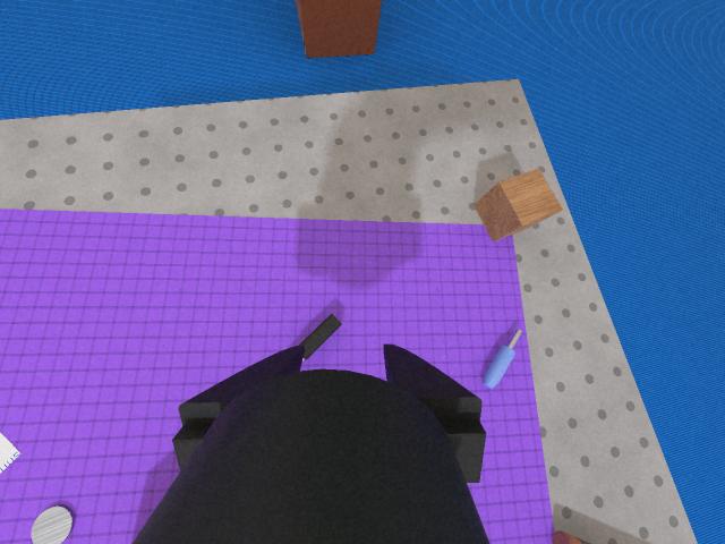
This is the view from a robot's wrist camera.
For the fingertips to be even with the cube, the arm must advance 0.065 metres.
The forward distance from the fingertips along the tool axis to the plug at (501,362) is 0.038 metres.
The horizontal offset in the image from the tool tip to the coin is 0.165 metres to the left.
To line up with the plug at (320,336), the gripper must shift left.
The approach depth from the fingertips to the plug at (320,336) is about 0.034 metres.
To line up with the cube, the gripper must shift right.
